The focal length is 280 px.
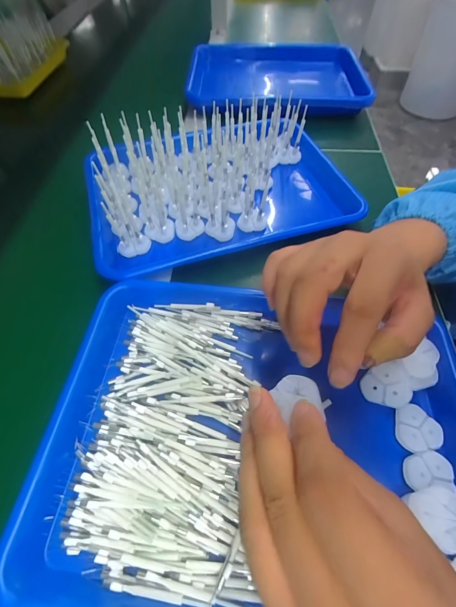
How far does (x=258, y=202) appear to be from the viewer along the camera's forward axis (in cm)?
39.7

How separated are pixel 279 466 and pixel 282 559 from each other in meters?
0.033

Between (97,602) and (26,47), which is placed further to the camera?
(26,47)

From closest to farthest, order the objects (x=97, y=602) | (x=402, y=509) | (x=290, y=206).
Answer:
(x=402, y=509) < (x=97, y=602) < (x=290, y=206)

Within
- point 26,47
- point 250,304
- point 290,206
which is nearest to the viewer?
point 250,304

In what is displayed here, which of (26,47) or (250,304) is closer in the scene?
(250,304)

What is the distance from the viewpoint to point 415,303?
0.630 ft

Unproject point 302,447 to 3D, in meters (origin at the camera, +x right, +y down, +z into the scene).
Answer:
(0.034, 0.065, 0.129)

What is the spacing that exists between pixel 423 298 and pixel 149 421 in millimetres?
226

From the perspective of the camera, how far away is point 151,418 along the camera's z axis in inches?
9.26

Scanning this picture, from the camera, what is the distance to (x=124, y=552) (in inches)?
7.43

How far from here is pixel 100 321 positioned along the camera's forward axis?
284 mm

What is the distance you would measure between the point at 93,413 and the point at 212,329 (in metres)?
0.129

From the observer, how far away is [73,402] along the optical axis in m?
0.259

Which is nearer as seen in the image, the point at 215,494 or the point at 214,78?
the point at 215,494

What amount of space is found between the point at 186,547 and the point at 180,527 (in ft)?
0.038

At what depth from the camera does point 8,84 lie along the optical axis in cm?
54.8

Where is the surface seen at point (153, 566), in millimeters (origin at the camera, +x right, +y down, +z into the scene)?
(-49, 173, 186)

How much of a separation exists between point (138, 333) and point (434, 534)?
275 millimetres

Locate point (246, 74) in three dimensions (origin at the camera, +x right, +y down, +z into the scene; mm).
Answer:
(40, -504, 623)

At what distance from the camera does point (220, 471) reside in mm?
215

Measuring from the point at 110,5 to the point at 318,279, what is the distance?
7.993 ft

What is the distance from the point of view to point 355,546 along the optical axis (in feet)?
0.326
